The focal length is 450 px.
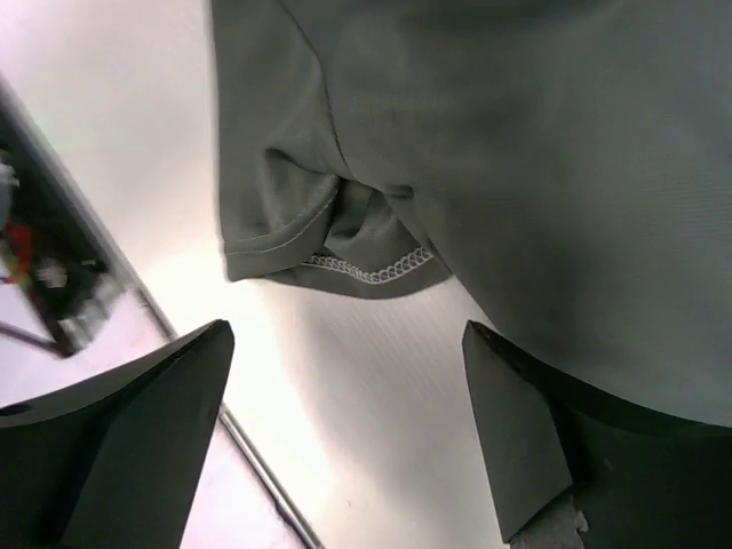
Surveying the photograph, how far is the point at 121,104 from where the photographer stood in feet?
0.80

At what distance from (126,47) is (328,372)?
0.20 metres

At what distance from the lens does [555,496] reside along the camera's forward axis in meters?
0.08

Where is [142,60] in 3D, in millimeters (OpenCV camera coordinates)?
(-117, -115, 231)

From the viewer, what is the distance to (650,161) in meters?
0.14

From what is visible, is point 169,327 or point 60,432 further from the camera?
point 169,327

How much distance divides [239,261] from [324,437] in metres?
0.10

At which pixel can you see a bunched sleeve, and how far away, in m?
(309,229), 0.182 m

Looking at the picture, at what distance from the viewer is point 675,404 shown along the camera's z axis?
0.15 meters

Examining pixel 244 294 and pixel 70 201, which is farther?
pixel 70 201

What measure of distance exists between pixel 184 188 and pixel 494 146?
16.2 centimetres

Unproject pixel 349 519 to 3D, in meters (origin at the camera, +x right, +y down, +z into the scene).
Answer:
(-0.009, 0.127, 0.237)

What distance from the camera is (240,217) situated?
20.0 cm

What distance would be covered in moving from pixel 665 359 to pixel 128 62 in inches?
11.14

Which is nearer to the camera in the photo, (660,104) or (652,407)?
(660,104)

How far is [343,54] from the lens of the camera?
162mm

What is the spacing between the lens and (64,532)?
2.76 inches

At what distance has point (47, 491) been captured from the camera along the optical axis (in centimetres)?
6.3
